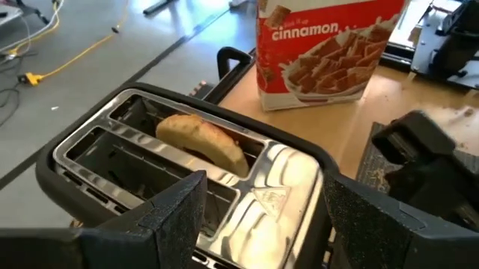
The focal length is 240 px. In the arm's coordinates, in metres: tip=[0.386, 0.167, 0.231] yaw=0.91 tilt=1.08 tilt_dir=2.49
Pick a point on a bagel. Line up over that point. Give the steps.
Bagel: pixel (202, 140)
Spot straight below the gripper: (258, 228)
Offset right in the picture ≈ -0.042 m
Offset up in the picture ≈ 0.067 m
Picture right, in the arm's axes = (cos(yaw), sin(yaw)) = (cos(0.91), sin(0.91)) = (0.614, 0.790)
Picture up, in the arm's axes = (-sin(yaw), cos(yaw)) = (-0.790, 0.614)
Move = offset right × picture right + offset up × picture up = -0.042 × (0.614, 0.790) + 0.067 × (-0.790, 0.614) = (-0.079, 0.008) m
Goal = tip + move = (0.386, 0.167) + (-0.079, 0.008) = (0.307, 0.175) m
Length of the move = √((-0.079)² + 0.008²) = 0.079 m
Already lined up (within 0.02 m)? 0.079 ≥ 0.02, so no
